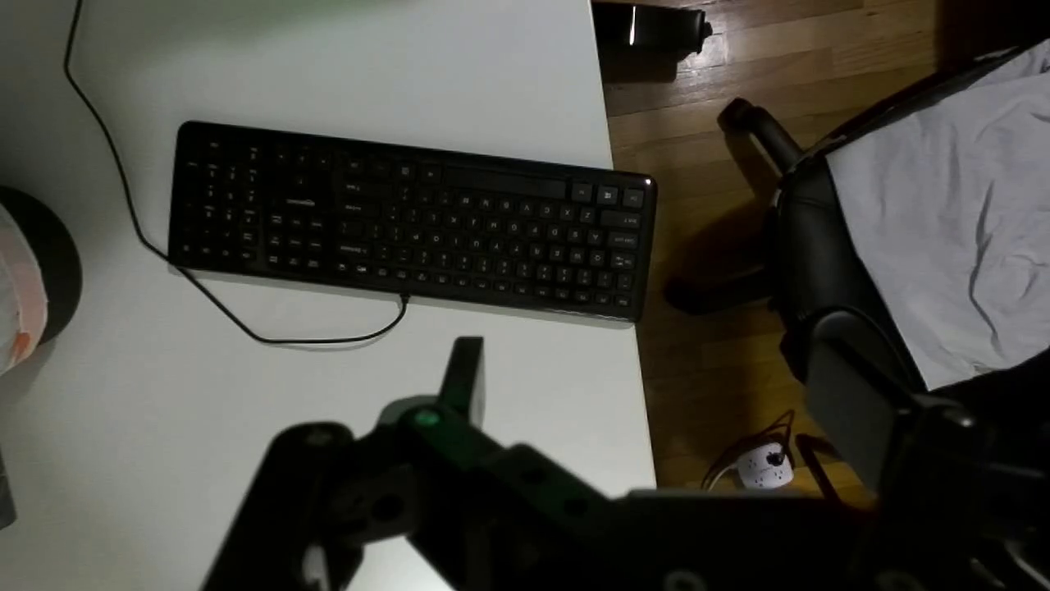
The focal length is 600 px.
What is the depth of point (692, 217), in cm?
125.2
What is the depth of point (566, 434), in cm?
58.8
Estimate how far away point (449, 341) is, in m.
0.58
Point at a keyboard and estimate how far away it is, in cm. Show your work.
Pixel: (424, 222)
Opposite edges: (172, 192), (650, 249)
Apparent size = sqrt((650 - 172)**2 + (249 - 192)**2) = 481 px
True size ~ 43.9 cm
Distance = focal length * true size / apparent size = 600 * 43.9 / 481 = 54.8 cm
